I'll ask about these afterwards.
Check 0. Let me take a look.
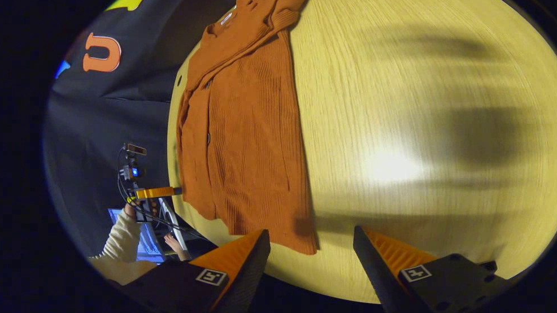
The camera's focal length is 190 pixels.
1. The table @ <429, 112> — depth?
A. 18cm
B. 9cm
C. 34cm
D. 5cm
B.
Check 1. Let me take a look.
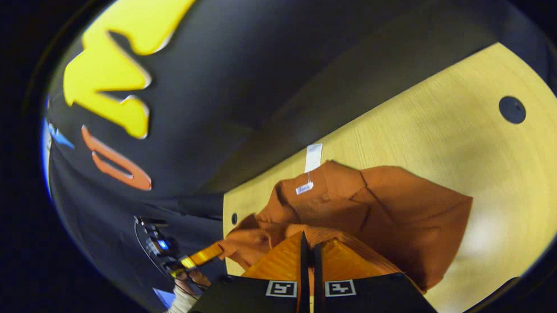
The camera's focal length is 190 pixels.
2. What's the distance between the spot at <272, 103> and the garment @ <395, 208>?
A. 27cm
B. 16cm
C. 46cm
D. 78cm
A.
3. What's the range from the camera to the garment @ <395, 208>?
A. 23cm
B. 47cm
A.
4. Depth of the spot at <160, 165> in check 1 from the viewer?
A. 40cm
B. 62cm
A.
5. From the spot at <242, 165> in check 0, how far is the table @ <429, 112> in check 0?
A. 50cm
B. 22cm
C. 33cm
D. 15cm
B.
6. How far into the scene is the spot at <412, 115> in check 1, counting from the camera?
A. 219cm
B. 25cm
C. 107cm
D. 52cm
B.
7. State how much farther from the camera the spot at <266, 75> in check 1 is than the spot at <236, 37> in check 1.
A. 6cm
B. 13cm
A.
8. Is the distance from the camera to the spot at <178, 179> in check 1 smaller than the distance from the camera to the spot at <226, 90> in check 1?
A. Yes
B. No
B.
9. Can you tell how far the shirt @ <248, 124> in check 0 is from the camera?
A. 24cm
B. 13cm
A.
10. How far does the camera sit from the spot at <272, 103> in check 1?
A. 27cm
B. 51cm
A.
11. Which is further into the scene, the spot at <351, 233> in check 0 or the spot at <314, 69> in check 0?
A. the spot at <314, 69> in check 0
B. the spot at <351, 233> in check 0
A.
